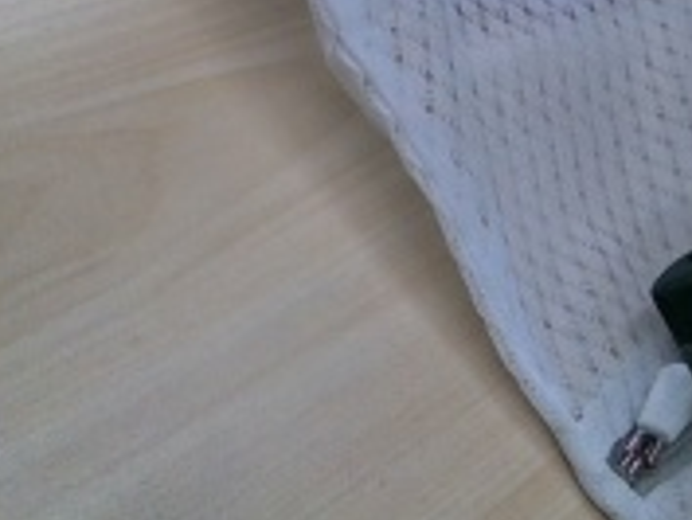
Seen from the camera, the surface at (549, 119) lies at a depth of 21.4 centimetres.
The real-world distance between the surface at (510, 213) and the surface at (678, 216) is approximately 4.5 centimetres.
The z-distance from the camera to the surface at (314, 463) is 15.7 centimetres.
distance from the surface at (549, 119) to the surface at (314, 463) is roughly 10.8 centimetres
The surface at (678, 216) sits 21.0 centimetres from the camera.
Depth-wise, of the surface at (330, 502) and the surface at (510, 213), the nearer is the surface at (330, 502).
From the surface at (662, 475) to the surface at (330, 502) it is 6.7 centimetres.
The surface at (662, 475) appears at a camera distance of 17.2 centimetres.
